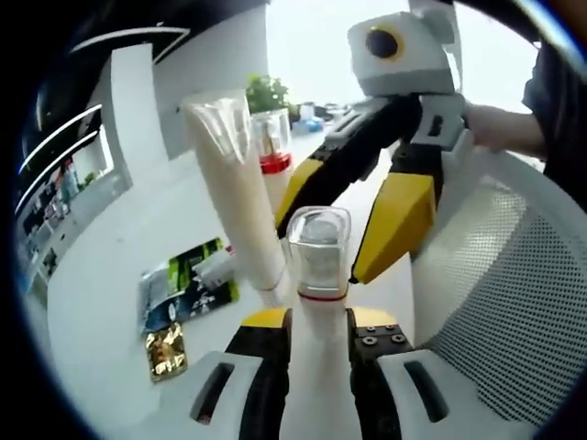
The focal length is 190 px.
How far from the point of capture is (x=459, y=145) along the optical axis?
0.221 feet

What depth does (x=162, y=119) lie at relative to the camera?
6.445 feet

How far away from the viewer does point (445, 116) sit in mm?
76

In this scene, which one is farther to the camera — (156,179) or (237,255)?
(156,179)

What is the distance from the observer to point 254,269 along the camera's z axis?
14.2cm

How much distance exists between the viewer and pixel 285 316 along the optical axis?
9.5 centimetres

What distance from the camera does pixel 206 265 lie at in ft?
0.631

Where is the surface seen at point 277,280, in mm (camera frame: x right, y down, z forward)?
(-30, 47, 162)

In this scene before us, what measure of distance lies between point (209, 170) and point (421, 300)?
0.699 feet

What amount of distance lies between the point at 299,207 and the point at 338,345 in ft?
0.408

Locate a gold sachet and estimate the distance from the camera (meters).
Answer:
(166,349), 0.131 meters

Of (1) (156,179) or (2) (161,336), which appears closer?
(2) (161,336)

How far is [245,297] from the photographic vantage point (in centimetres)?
19.2

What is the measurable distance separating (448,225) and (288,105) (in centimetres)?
97.9

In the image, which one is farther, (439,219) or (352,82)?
(352,82)

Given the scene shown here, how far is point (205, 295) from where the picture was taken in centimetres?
19.1

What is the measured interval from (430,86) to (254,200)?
0.457 feet

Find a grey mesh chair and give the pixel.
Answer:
(501, 275)

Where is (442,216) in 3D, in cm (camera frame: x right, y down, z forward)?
(16.8, -1.1, 21.1)
